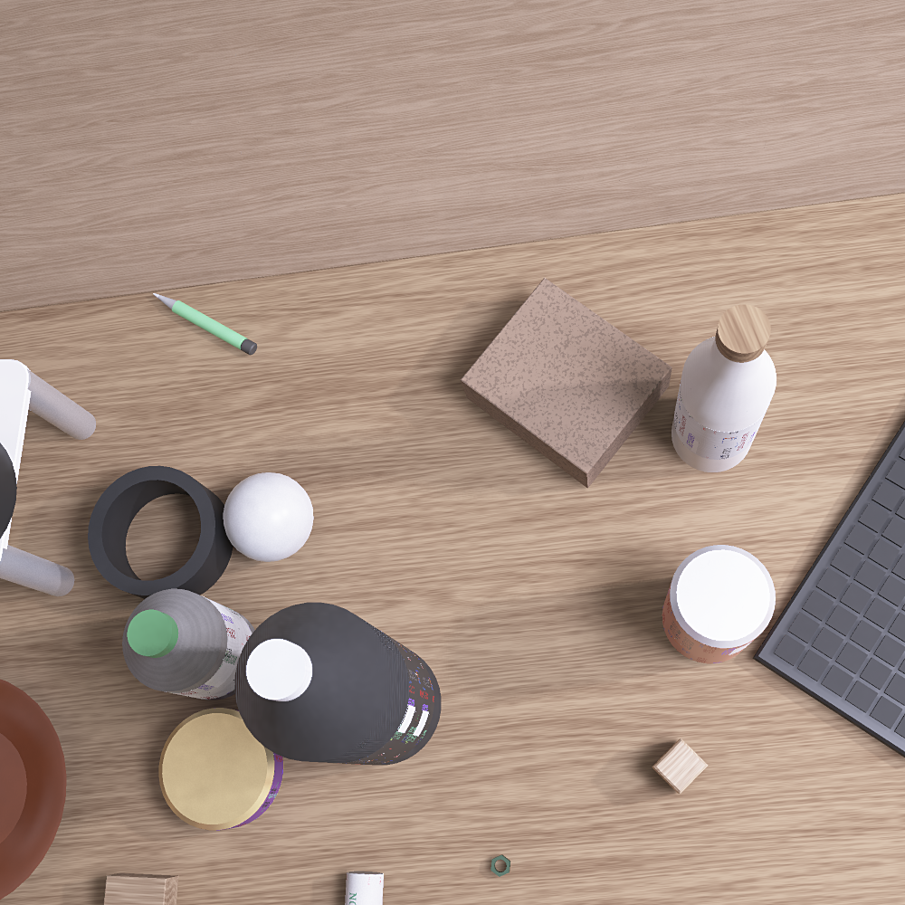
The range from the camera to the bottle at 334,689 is 0.659 meters.
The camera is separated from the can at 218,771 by 0.892 meters.
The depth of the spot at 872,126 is 1.974 meters.
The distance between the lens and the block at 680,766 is 0.855 meters.
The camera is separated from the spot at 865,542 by 0.896 meters.
